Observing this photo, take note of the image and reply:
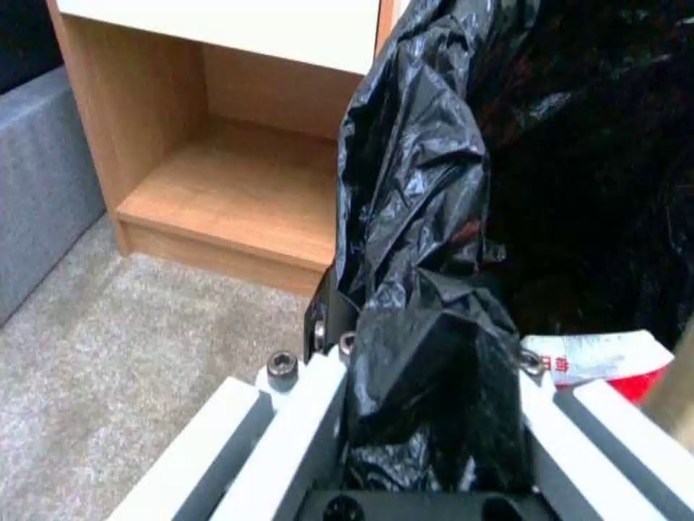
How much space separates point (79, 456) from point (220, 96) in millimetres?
547

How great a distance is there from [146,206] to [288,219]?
8.59 inches

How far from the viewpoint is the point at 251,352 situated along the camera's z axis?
48.7 cm

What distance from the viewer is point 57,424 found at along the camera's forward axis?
0.400 meters

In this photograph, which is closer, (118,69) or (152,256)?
(118,69)

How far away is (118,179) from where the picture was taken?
1.739 feet

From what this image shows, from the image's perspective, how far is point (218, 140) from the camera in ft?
2.243

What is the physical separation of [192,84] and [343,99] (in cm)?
29.2

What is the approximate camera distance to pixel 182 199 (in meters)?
0.561

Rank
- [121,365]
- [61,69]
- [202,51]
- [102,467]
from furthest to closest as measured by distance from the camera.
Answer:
[202,51], [61,69], [121,365], [102,467]

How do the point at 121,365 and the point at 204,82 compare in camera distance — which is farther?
the point at 204,82

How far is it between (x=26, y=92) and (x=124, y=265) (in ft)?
0.697

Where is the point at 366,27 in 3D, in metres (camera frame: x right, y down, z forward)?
(0.021, -0.174, 0.352)

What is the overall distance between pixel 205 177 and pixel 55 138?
0.677 ft

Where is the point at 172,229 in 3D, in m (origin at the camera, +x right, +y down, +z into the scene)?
(-0.260, -0.034, 0.529)

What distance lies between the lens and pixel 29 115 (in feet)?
1.523

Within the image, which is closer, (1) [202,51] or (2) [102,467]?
(2) [102,467]

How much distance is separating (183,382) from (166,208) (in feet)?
0.703

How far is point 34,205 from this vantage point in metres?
0.484

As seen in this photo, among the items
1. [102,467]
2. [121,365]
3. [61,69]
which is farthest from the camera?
[61,69]

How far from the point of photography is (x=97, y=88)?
0.467m

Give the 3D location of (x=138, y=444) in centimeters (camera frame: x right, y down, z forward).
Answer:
(-23.5, 15.7, 39.8)

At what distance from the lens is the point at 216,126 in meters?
0.715
